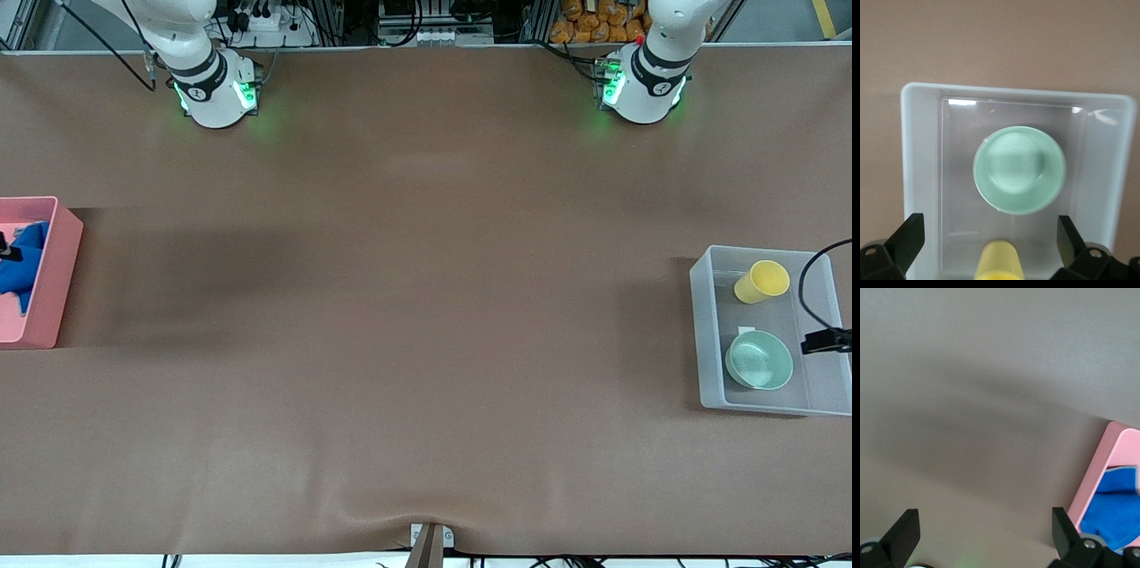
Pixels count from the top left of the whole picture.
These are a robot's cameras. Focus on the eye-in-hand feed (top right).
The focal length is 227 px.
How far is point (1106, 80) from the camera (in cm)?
32.6
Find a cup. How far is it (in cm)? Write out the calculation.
Location: (1000, 259)
Edge pixels: (979, 260), (1019, 260)
Size in pixels = 1019 - 979 = 40 px
Real size ~ 5.8 cm
Depth = focal length * real size / size in pixels = 227 * 5.8 / 40 = 32.9 cm
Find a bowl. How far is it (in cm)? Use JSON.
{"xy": [1018, 169], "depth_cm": 34.8}
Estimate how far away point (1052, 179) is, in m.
0.330
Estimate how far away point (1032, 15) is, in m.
0.310
